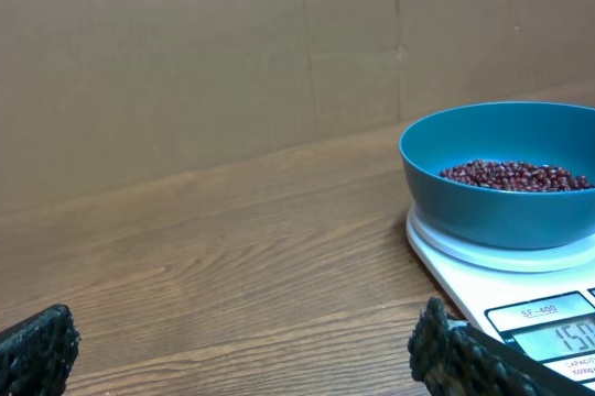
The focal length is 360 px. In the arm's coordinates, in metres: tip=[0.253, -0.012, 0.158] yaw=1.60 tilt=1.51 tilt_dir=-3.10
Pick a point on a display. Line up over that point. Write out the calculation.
Display: at (572, 337)
Where the gripper would land: below the image
Offset right in the image ≈ 0.182 m
Offset up in the image ≈ 0.088 m
Image right, in the arm's axes = (cos(yaw), sin(yaw)) = (cos(1.60), sin(1.60)) = (-0.029, 1.000)
Image up, in the arm's axes = (-sin(yaw), cos(yaw)) = (-1.000, -0.029)
Move = offset right × image right + offset up × image up = 0.182 × (-0.029, 1.000) + 0.088 × (-1.000, -0.029) = (-0.093, 0.179) m
New position = tip + move = (0.253, -0.012) + (-0.093, 0.179) = (0.160, 0.167) m
Length of the move = √((-0.093)² + 0.179²) = 0.202 m
Lined up before moving (within 0.02 m)? 0.202 ≥ 0.02, so no
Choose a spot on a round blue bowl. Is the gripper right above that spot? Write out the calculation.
Round blue bowl: at (544, 133)
Where the gripper would land: below the image
Offset right in the image ≈ 0.263 m
Offset up in the image ≈ 0.251 m
Image right, in the arm's axes = (cos(yaw), sin(yaw)) = (cos(1.60), sin(1.60)) = (-0.029, 1.000)
Image up, in the arm's axes = (-sin(yaw), cos(yaw)) = (-1.000, -0.029)
Move = offset right × image right + offset up × image up = 0.263 × (-0.029, 1.000) + 0.251 × (-1.000, -0.029) = (-0.259, 0.256) m
New position = tip + move = (0.253, -0.012) + (-0.259, 0.256) = (-0.006, 0.244) m
Length of the move = √((-0.259)² + 0.256²) = 0.364 m
Lined up (within 0.02 m)? 0.364 ≥ 0.02, so no
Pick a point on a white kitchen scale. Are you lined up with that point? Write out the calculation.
White kitchen scale: at (526, 293)
Where the gripper would land: below the image
Offset right in the image ≈ 0.176 m
Offset up in the image ≈ 0.123 m
Image right, in the arm's axes = (cos(yaw), sin(yaw)) = (cos(1.60), sin(1.60)) = (-0.029, 1.000)
Image up, in the arm's axes = (-sin(yaw), cos(yaw)) = (-1.000, -0.029)
Move = offset right × image right + offset up × image up = 0.176 × (-0.029, 1.000) + 0.123 × (-1.000, -0.029) = (-0.128, 0.172) m
New position = tip + move = (0.253, -0.012) + (-0.128, 0.172) = (0.125, 0.160) m
Length of the move = √((-0.128)² + 0.172²) = 0.214 m
Lined up (within 0.02 m)? 0.214 ≥ 0.02, so no
